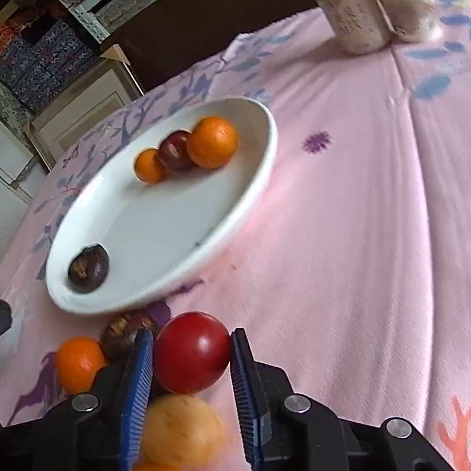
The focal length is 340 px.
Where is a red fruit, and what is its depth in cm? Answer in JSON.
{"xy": [193, 357], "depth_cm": 11.4}
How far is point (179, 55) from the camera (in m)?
1.059
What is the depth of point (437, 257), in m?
0.139
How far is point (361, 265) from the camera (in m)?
0.168
